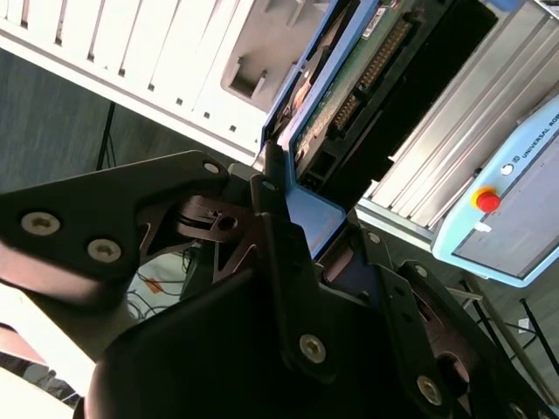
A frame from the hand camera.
Quick sanity check: the point at (x=535, y=314) more than 0.86 m out from the camera? Answer yes or no.
yes
how far away is the point at (x=103, y=109) from the camera in this shot
1.278 m
So how far away from us is the point at (x=490, y=206) in this picture?
0.488 m
What distance is the point at (x=143, y=294) from the camera at?
1.584 m
Tell me how far into the scene the point at (x=227, y=223) sits, measured from the camera.
0.110 m
Report the depth value at the point at (x=441, y=32).
0.107 m
